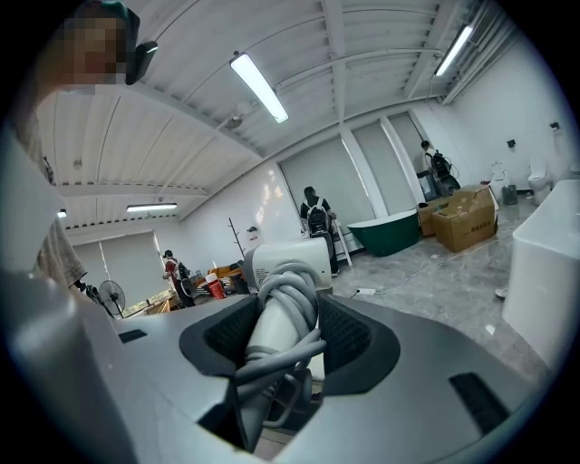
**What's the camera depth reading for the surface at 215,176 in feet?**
Approximately 10.2 feet.

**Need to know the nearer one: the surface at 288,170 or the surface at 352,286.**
The surface at 352,286, I think.

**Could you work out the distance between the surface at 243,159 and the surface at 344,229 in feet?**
It's about 9.3 feet.

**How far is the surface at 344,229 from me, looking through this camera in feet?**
Estimated at 9.6 feet.

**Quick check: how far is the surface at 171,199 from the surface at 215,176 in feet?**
About 4.9 feet apart.

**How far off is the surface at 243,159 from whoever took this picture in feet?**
Approximately 9.6 feet.

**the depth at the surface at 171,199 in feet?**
It's about 10.2 feet away.

